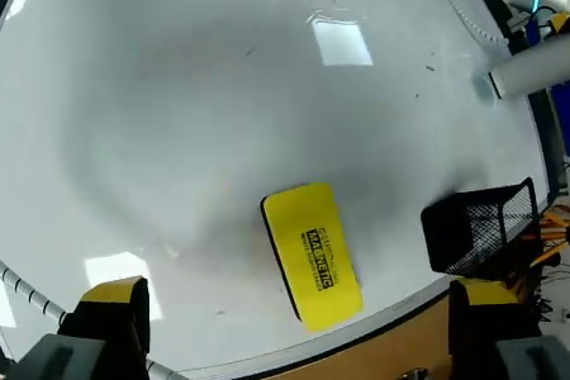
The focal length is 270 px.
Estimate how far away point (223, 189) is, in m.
0.196
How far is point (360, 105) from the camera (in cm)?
24.4
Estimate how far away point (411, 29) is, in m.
0.292
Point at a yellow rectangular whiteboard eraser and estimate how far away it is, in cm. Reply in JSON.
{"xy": [302, 218], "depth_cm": 18.6}
